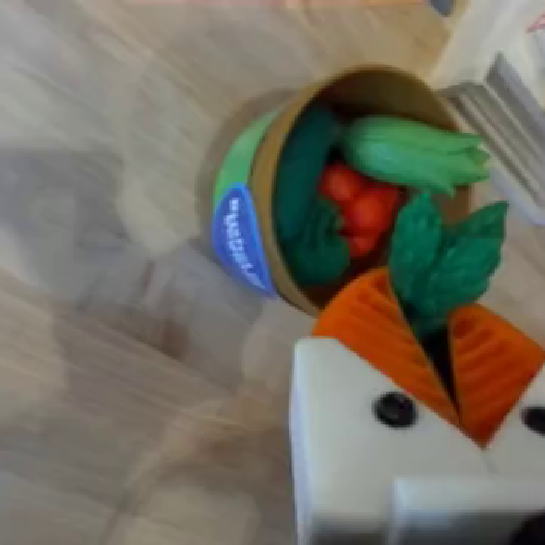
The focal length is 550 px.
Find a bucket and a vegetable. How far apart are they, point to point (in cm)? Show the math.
Bucket: pixel (370, 90), depth ≈ 30.2 cm
Vegetable: pixel (409, 153), depth ≈ 30.3 cm
Offset in the image plane ≈ 4.1 cm
Depth offset = 30.3 - 30.2 = 0.1 cm
Distance = sqrt(offset in the image plane^2 + depth offset^2) = sqrt(4.1^2 + 0.1^2) = 4.1 cm
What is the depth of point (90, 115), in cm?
30.4
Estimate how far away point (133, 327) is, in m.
0.325
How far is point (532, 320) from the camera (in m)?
0.521
